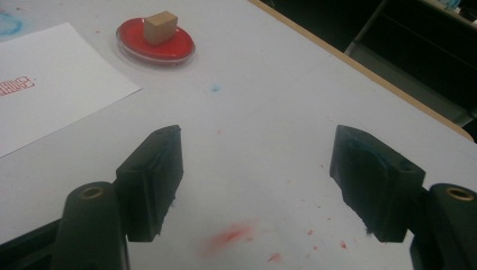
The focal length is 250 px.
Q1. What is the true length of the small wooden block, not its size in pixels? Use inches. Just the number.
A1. 1.4

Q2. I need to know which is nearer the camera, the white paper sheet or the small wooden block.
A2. white paper sheet

